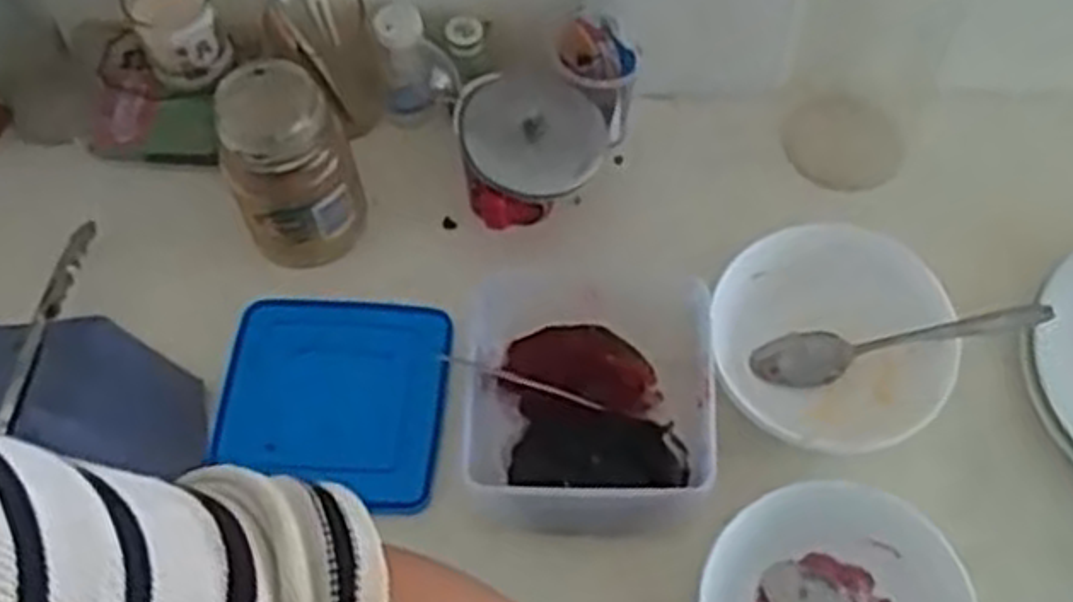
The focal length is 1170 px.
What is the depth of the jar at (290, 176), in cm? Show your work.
Opposite edges: (251, 61), (319, 267)
Actual size across the line of sight ≈ 13.6 cm
Apparent size = √((319 - 251)² + (267 - 61)²) = 217 px
Depth = focal length · actual size / apparent size = 1170 · 13.6 / 217 = 73.3 cm
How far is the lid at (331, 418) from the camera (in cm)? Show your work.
Opposite edges: (217, 406), (444, 406)
Actual size across the line of sight ≈ 14.1 cm
Apparent size = 444 - 217 = 227 px
Depth = focal length · actual size / apparent size = 1170 · 14.1 / 227 = 72.7 cm
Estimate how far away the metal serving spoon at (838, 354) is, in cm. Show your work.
Opposite edges: (749, 356), (1055, 317)
Actual size across the line of sight ≈ 18.6 cm
Apparent size = √((1055 - 749)² + (356 - 317)²) = 308 px
Depth = focal length · actual size / apparent size = 1170 · 18.6 / 308 = 70.7 cm
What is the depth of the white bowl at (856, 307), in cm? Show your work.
Opposite edges: (712, 341), (962, 341)
Actual size across the line of sight ≈ 15.1 cm
Apparent size = 962 - 712 = 250 px
Depth = focal length · actual size / apparent size = 1170 · 15.1 / 250 = 70.7 cm
